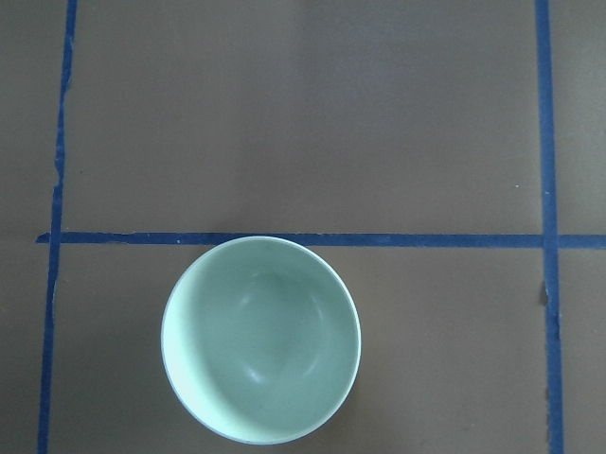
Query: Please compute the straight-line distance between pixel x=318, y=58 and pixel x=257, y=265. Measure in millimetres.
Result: 176 millimetres
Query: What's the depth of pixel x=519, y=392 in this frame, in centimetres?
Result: 31.8 centimetres
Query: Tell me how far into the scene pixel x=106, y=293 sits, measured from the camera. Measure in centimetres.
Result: 36.9 centimetres
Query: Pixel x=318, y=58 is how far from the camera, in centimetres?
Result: 35.9 centimetres
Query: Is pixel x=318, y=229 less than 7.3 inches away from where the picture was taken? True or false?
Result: false
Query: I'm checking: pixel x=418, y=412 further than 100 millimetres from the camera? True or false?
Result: true
